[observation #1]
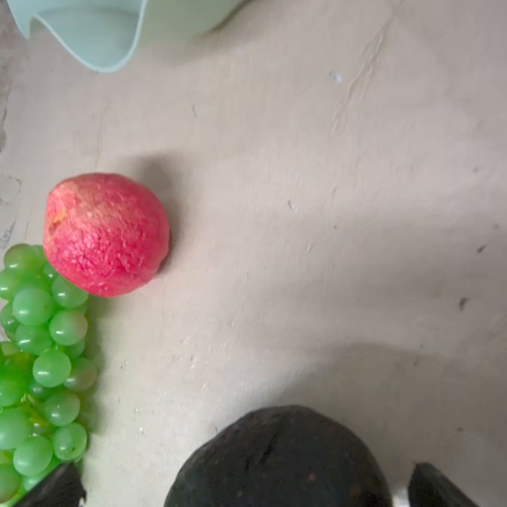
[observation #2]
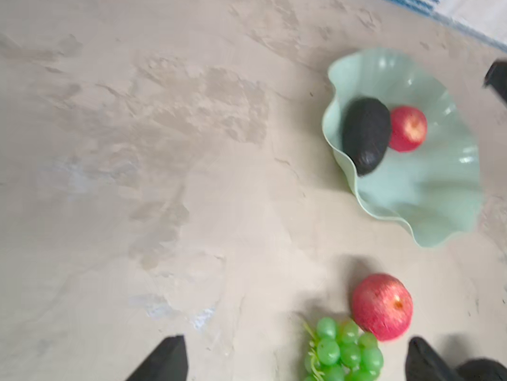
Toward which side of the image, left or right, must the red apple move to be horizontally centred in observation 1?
right

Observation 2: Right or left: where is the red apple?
right

